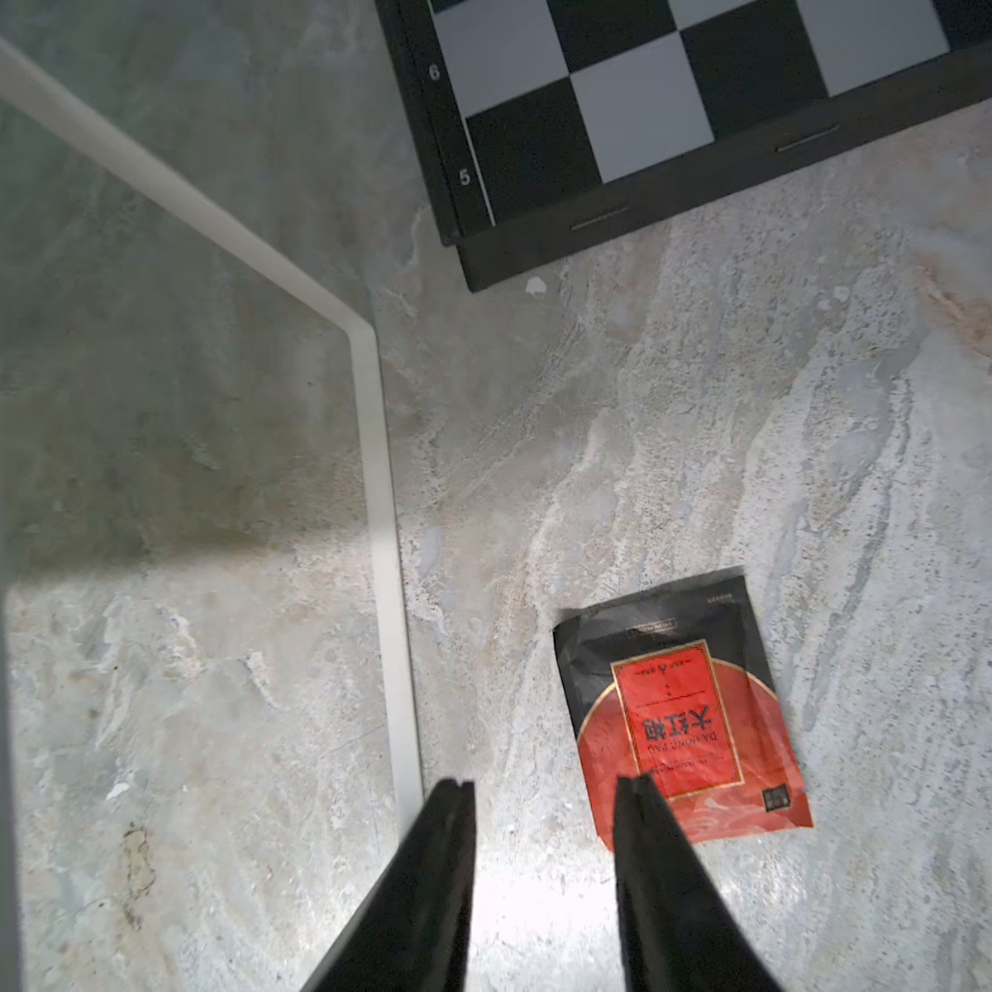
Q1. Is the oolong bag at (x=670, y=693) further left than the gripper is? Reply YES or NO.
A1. NO

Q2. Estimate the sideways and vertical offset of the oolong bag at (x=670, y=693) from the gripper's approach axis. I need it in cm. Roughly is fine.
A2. 5 cm to the right; 7 cm down

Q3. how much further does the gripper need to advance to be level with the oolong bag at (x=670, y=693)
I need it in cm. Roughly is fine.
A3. 10 cm

